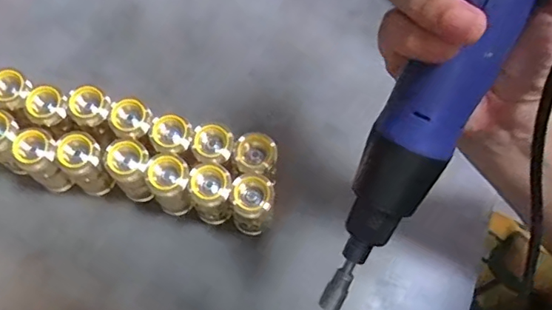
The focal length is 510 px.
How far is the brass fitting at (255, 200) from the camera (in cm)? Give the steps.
Edge pixels: (252, 173), (252, 235)
True size ≈ 4.7 cm
Apparent size = 235 - 173 = 62 px
Depth = focal length × true size / apparent size = 510 × 4.7 / 62 = 38.7 cm
